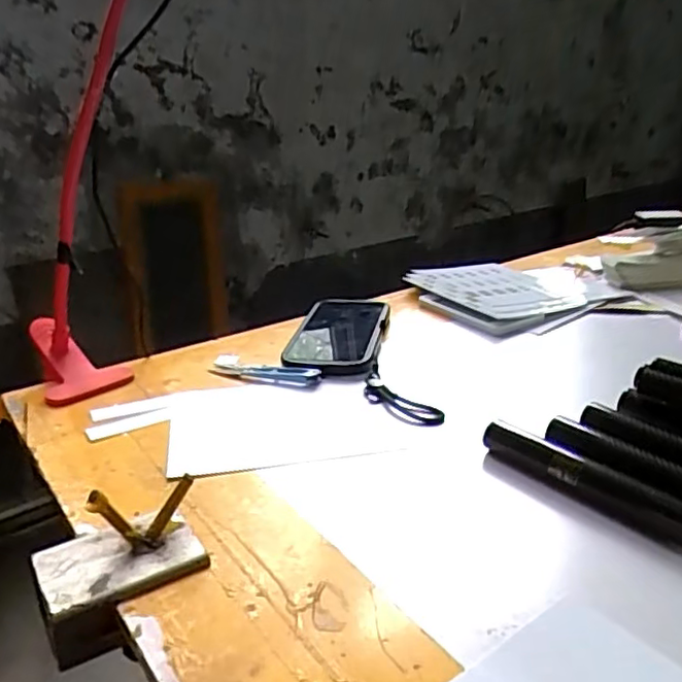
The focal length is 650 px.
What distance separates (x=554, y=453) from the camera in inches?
16.41

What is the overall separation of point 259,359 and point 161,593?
276 millimetres

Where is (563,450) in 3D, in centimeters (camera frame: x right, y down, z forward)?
(14.2, 7.0, 41.8)

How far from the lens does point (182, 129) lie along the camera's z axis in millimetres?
1582

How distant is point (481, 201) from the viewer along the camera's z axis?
1998mm

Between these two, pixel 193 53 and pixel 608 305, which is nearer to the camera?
pixel 608 305

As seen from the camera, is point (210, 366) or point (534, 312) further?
point (534, 312)

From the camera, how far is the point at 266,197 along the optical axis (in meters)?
1.657

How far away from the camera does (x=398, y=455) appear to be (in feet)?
1.489

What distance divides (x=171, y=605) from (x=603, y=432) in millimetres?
288

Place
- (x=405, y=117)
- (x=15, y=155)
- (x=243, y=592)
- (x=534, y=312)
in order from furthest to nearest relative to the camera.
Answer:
1. (x=405, y=117)
2. (x=15, y=155)
3. (x=534, y=312)
4. (x=243, y=592)

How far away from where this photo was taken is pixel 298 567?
35.0cm

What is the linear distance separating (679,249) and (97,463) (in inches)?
26.83

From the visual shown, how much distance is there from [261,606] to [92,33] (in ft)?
4.581

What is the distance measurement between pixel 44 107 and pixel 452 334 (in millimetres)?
1106

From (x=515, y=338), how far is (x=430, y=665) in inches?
15.77

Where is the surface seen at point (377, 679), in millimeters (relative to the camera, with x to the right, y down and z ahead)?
(16, 148, 286)

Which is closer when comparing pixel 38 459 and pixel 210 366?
pixel 38 459

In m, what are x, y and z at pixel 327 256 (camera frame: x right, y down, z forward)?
(-0.040, -0.243, 1.867)

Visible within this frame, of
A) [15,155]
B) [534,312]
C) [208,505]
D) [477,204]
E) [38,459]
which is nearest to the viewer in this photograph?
[208,505]

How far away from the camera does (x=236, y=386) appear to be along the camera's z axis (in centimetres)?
54.9

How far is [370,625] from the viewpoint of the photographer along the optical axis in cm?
31.4

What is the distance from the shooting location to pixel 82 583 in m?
0.333
